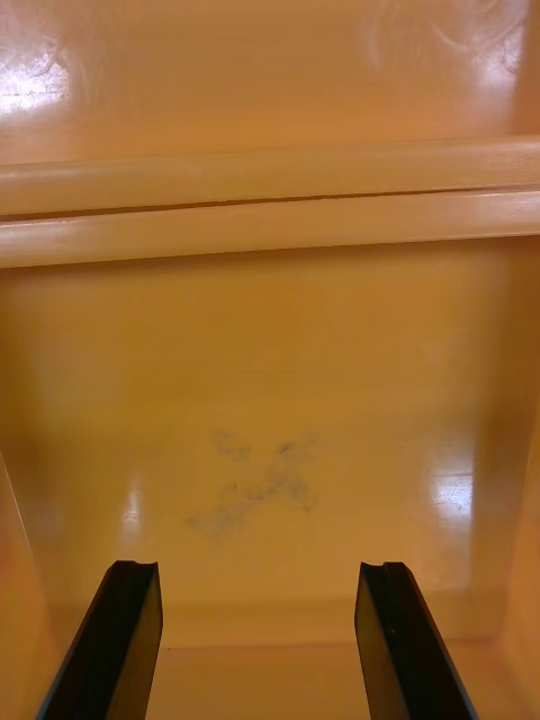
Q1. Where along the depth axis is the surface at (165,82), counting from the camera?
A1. ~18.7 cm

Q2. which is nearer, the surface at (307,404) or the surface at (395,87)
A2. the surface at (395,87)

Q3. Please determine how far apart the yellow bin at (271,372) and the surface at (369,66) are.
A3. ~14.5 cm

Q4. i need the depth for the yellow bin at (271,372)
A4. ~23.3 cm

